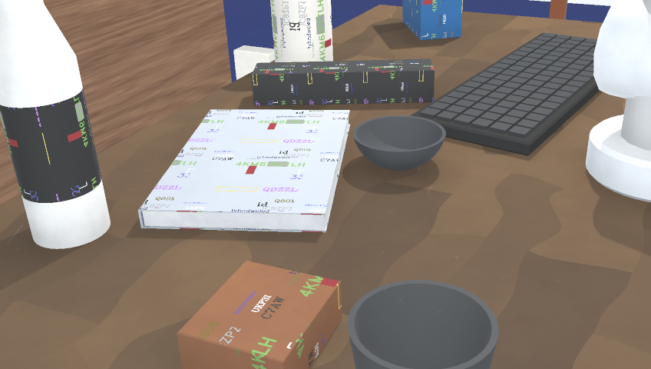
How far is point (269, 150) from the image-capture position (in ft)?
2.13

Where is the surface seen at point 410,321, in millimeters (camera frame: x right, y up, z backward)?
(42, -68, -352)

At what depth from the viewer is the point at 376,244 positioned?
53.0cm

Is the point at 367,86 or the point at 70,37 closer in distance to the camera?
the point at 367,86

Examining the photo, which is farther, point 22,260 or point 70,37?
point 70,37

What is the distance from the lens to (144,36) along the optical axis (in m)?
1.21

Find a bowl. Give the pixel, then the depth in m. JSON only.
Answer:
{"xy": [399, 139], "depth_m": 0.677}

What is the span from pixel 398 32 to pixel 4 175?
1.991 feet

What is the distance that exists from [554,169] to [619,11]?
0.474ft

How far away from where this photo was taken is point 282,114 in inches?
28.73

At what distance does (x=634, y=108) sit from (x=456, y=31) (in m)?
0.47

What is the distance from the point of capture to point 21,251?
1.779ft

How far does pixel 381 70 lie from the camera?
2.557 ft

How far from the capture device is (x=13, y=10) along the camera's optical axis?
47.5 centimetres

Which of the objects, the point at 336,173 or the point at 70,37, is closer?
the point at 336,173

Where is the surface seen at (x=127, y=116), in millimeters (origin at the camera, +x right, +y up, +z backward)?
(-339, 116, -1211)

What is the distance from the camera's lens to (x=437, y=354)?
35.5 cm

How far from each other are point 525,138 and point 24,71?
1.404ft
